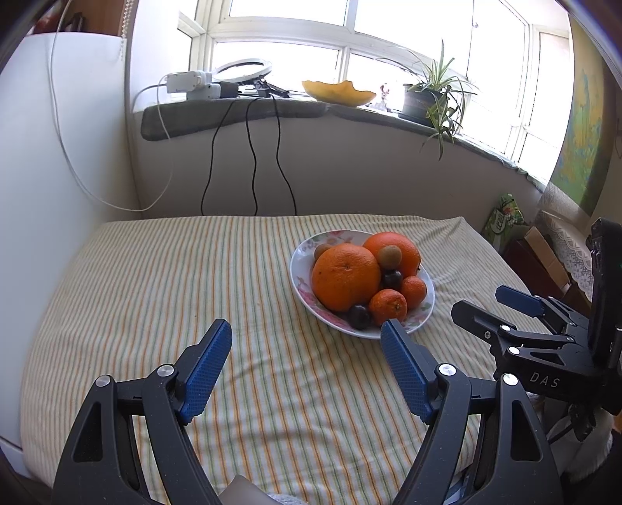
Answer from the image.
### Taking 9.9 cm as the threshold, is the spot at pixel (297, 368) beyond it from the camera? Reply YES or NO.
YES

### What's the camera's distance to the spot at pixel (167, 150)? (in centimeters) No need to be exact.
Around 43 cm.

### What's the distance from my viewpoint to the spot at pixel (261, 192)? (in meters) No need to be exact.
Estimated at 0.54 m.

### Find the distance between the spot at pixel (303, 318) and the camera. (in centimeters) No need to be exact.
It's about 26 cm away.

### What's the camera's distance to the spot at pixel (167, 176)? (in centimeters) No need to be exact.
It's about 47 cm away.

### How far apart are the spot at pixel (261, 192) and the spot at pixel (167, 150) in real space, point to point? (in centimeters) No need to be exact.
Somewhere around 25 cm.

